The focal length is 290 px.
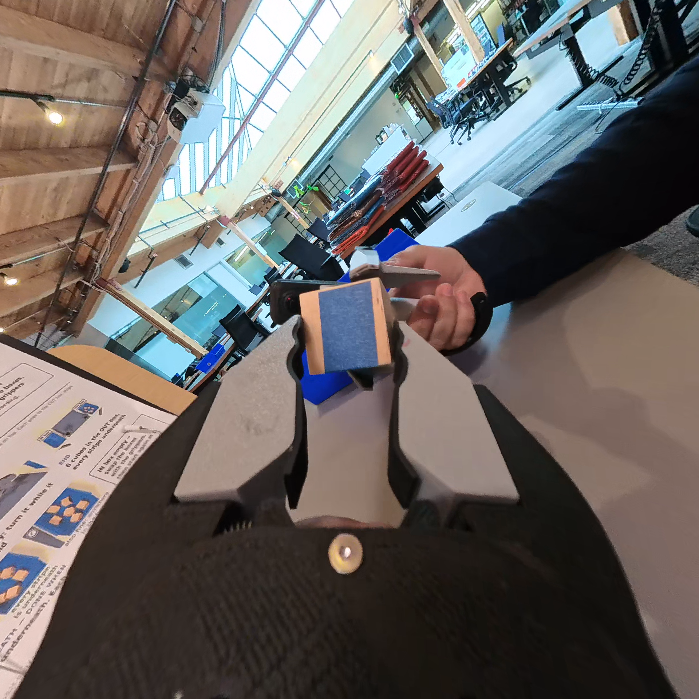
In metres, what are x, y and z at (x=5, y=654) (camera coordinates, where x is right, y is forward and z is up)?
(-0.259, 0.221, -0.230)

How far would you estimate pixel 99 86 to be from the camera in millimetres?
3096

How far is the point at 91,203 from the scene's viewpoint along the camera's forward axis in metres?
3.61

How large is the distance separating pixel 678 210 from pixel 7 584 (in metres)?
0.67

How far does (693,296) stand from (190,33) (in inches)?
195.19

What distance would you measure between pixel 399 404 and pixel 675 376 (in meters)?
0.20

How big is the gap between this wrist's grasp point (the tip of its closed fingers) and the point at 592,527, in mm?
117

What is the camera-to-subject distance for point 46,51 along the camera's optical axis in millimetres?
2203

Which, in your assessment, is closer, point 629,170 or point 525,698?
point 525,698

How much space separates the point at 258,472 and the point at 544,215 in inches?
13.38

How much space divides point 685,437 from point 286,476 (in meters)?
0.21

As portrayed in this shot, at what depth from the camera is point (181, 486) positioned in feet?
0.21

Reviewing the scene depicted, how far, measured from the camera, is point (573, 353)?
23.2 cm

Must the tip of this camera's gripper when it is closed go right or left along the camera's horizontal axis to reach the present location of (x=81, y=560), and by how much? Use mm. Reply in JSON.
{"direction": "left", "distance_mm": 47}

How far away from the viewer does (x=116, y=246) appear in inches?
191.52

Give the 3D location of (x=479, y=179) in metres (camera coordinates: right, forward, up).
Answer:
(1.500, 3.379, 1.957)

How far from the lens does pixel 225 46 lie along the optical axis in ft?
10.81

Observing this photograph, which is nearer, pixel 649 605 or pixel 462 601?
pixel 462 601

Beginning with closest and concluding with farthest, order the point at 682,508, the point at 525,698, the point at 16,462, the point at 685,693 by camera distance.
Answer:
1. the point at 525,698
2. the point at 685,693
3. the point at 682,508
4. the point at 16,462

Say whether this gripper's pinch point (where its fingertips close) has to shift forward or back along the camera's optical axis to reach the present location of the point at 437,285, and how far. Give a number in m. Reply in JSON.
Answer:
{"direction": "forward", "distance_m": 0.115}

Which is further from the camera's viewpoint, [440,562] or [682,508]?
[682,508]

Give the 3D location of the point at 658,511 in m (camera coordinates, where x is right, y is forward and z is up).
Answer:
(0.151, 0.144, -0.079)

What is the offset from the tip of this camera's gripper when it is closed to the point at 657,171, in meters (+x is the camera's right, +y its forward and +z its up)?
(0.270, 0.104, 0.141)

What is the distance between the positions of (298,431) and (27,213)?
5.55 metres

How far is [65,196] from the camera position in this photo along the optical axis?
385.8cm

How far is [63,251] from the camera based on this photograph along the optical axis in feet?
14.95

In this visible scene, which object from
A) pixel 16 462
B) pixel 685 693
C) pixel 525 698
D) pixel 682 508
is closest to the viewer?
pixel 525 698
